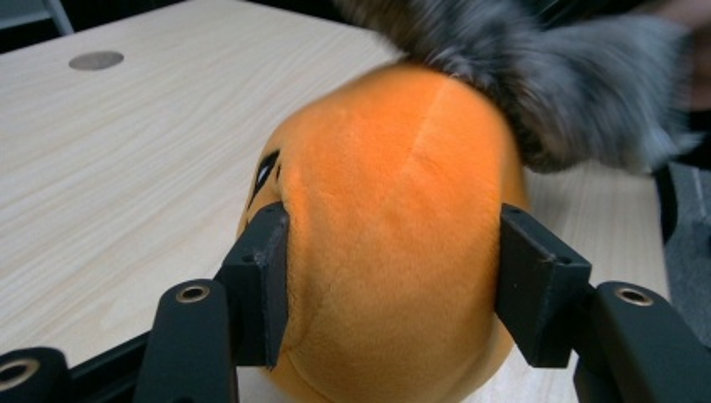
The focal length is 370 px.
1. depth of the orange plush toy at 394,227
About 3.2 in.
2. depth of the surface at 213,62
About 15.1 in.
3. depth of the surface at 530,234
About 3.1 in.
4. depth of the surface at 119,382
About 2.4 in.
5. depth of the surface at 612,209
About 10.0 in.
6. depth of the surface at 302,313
About 3.3 in.
